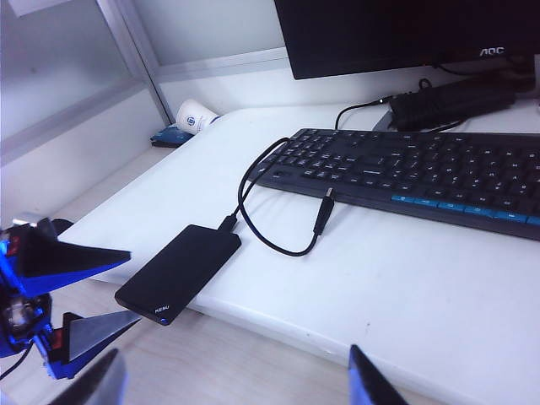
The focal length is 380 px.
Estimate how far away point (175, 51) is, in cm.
83.5
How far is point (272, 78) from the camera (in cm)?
72.2
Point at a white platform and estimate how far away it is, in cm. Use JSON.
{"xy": [437, 299], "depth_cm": 29.3}
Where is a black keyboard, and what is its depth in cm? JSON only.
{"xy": [475, 180], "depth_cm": 35.8}
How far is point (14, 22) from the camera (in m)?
0.672
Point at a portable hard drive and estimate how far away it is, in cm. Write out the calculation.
Location: (160, 290)
Endpoints: (138, 312), (219, 231)
Span in pixels = √((219 − 138)² + (312 − 231)²) = 115 px
True span ≈ 11.7 cm
Distance from the camera = focal length × true span / span in pixels = 380 × 11.7 / 115 = 38.7 cm
